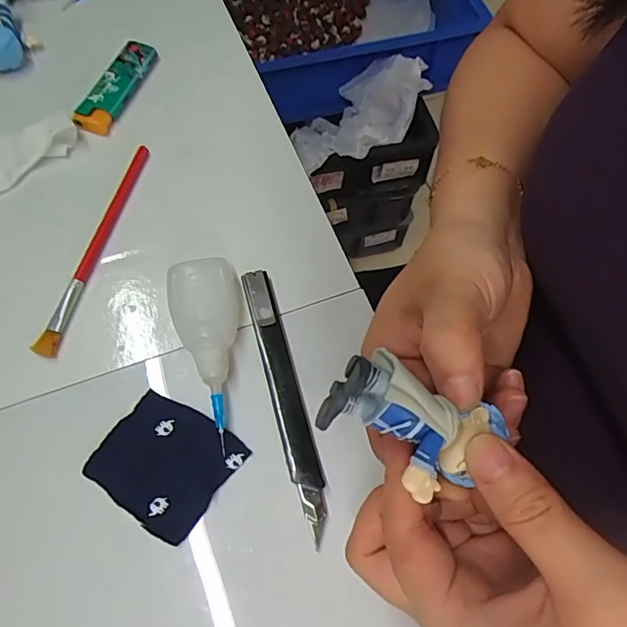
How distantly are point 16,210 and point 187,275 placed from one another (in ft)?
0.423

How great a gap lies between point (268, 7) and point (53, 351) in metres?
0.956

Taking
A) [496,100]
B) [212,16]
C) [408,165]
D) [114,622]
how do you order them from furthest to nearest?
[408,165], [212,16], [496,100], [114,622]

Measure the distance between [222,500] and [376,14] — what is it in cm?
106.4

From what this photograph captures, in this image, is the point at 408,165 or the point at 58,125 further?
the point at 408,165

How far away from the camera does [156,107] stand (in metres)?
0.334

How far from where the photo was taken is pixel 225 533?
0.755 feet

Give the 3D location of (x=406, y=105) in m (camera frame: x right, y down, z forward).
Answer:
(0.159, -0.354, 0.836)

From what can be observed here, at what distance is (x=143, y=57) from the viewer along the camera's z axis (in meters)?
0.339

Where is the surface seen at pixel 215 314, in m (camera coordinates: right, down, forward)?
(-0.051, 0.001, 0.254)

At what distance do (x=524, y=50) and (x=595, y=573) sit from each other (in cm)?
28.2

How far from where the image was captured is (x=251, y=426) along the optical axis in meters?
0.253

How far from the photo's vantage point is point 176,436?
248mm

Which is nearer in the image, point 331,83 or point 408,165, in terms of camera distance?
point 331,83

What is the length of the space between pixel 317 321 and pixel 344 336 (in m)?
0.018

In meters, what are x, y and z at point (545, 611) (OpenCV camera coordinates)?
(0.064, 0.082, 0.135)

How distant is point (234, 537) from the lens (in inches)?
9.08

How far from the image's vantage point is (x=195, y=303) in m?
0.256

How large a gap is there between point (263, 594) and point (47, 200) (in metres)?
0.259

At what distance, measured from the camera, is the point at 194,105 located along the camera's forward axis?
346mm

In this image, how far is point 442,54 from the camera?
80.2 centimetres

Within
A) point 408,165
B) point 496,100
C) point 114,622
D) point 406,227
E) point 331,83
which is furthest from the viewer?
point 406,227

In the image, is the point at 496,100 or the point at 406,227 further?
the point at 406,227
